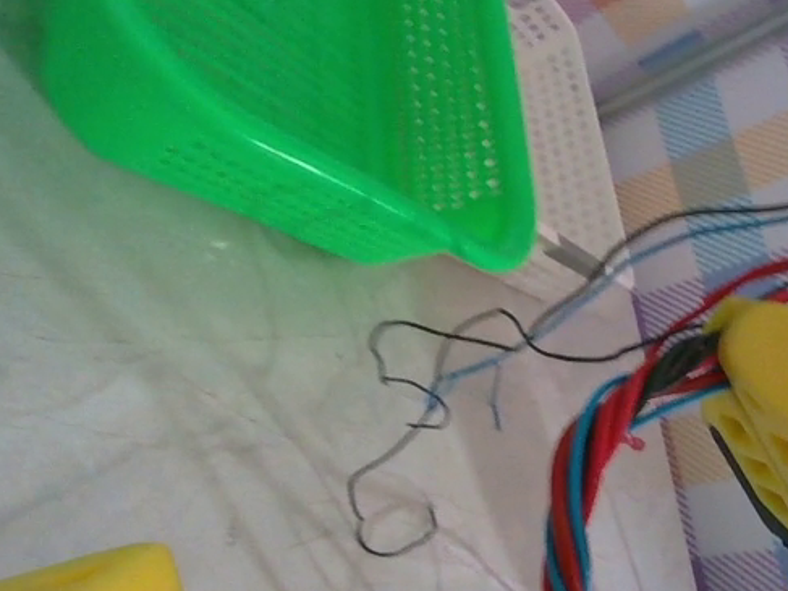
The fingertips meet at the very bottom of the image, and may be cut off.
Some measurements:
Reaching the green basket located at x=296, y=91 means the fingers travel 4.2 inches left, 1.5 inches up and 13.1 inches forward.
